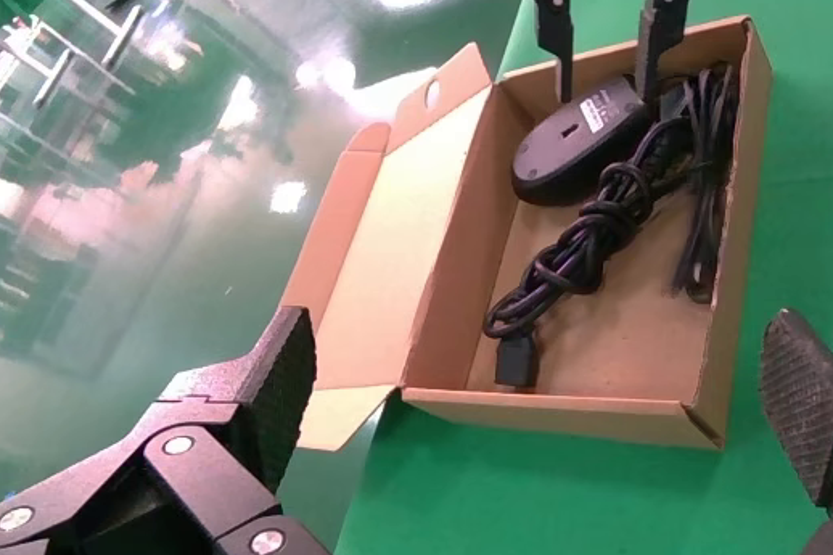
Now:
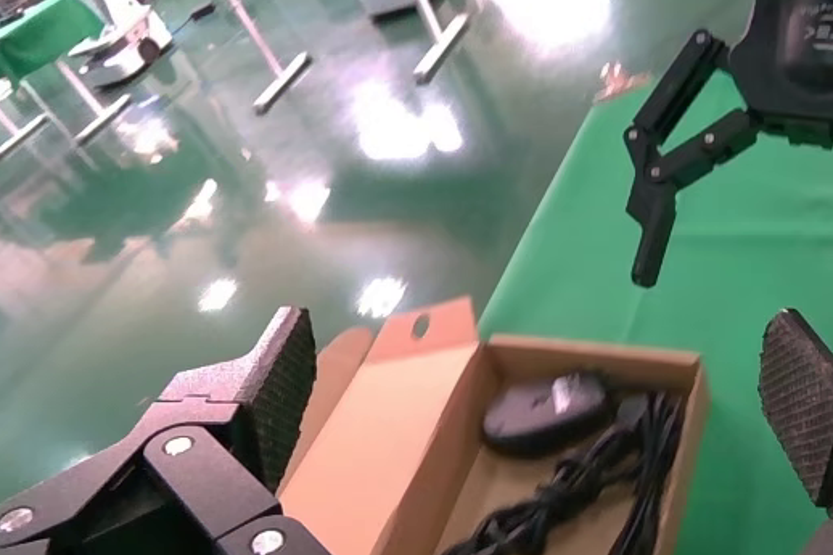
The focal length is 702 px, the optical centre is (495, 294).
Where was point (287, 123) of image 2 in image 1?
out of view
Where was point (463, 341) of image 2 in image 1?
[476, 91]
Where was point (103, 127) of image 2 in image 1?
[124, 46]
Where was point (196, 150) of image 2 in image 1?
[218, 45]
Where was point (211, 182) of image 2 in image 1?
[243, 76]
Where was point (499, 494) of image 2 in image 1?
[544, 239]
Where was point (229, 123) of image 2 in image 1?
[240, 6]
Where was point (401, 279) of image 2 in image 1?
hidden
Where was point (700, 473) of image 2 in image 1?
[769, 155]
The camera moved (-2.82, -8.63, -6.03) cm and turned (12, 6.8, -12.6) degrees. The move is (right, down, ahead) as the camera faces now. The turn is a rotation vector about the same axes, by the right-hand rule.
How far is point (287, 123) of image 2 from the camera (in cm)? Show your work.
In image 1: out of view, so can't triangulate
Depth ~ 293.2 cm
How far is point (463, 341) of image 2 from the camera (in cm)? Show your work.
In image 1: (476, 91)
Lens distortion: small
Without the rotation = (476, 91) rotated by (-12, -6.8, 12.6) degrees = (422, 233)
Parallax in y = 233 - 341 = -108 px
Pixels from centre = 233 - 294 = -61 px
Depth = (focal length * move down - pixels from centre * move ahead) / parallax = (702 * (-8.63) - (-61) * (-6.03)) / (-108) = (-6058.26 - 367.83) / (-108) = -6426.09 / (-108) = 59.5 cm
